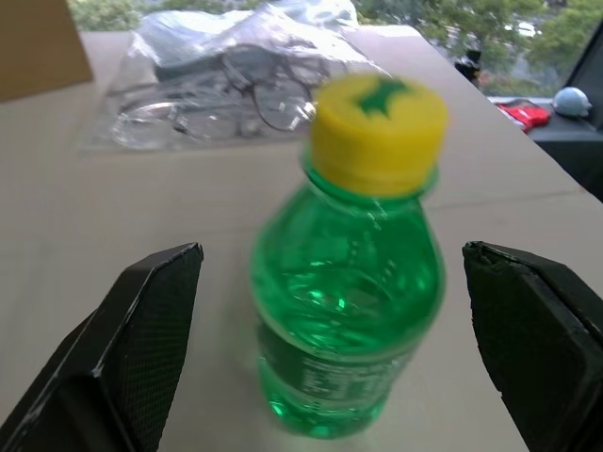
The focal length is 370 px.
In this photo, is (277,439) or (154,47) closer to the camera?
(277,439)

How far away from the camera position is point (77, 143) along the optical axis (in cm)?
32.0

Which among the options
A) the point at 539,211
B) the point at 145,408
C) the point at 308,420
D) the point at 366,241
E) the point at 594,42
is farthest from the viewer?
the point at 594,42

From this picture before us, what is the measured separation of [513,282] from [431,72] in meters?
0.51

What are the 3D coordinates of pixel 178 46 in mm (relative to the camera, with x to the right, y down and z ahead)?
(-124, -189, 385)

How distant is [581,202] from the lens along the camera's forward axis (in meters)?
0.31

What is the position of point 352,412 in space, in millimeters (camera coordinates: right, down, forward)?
(22, 74, 147)

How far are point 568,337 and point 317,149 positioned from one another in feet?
0.18

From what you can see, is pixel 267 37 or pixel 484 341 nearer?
pixel 484 341

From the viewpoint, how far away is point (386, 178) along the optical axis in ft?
0.24

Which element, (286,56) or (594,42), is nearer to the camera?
(286,56)

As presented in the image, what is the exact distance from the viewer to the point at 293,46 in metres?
0.39

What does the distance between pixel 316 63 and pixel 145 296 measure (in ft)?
1.20

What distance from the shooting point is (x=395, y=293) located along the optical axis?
11.2cm

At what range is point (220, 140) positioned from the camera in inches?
12.79

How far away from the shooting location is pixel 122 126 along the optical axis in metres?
0.33

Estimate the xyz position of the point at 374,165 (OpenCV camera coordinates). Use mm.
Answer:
(15, -12, 72)

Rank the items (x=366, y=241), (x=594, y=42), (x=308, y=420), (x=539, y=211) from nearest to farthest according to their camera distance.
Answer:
(x=366, y=241) → (x=308, y=420) → (x=539, y=211) → (x=594, y=42)

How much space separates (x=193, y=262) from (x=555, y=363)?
0.08m

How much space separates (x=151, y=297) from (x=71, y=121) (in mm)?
352

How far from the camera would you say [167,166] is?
0.992ft

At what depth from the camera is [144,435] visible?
6.5cm

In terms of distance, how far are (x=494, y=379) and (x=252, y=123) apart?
0.30 meters
